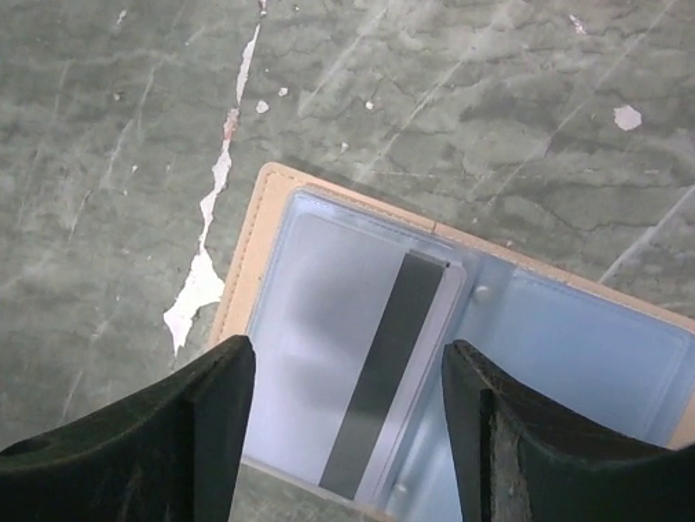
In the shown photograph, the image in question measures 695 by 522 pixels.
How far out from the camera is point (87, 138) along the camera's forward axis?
0.649 ft

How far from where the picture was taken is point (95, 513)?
6.5cm

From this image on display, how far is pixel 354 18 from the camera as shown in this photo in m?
0.170

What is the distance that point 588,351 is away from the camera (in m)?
0.162

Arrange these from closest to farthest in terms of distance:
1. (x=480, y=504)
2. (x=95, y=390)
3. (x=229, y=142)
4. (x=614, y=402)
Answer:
(x=480, y=504), (x=614, y=402), (x=229, y=142), (x=95, y=390)

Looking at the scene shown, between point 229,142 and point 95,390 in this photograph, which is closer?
point 229,142

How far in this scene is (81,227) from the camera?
0.667 feet

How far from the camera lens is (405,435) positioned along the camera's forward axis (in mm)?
177

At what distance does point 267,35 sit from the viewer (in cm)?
17.7

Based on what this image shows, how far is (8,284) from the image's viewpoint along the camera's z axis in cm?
21.5

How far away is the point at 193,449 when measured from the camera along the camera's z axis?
0.329 feet

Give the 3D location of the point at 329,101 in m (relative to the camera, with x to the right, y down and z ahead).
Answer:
(-0.006, -0.051, 0.174)

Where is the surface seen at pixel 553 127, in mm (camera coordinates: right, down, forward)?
(61, -39, 159)

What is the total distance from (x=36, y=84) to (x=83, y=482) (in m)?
0.183

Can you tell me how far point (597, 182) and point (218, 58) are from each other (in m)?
0.127

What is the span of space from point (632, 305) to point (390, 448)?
0.089 meters

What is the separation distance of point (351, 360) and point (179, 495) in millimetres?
89

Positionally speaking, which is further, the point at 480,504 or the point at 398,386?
the point at 398,386

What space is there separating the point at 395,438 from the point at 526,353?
5.1 centimetres

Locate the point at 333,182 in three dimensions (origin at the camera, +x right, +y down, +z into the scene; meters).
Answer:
(-0.004, -0.025, 0.177)

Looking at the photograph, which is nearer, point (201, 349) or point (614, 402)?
point (614, 402)

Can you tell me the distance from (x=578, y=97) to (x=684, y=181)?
1.52 inches

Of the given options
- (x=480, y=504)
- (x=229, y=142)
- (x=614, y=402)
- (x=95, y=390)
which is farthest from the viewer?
(x=95, y=390)
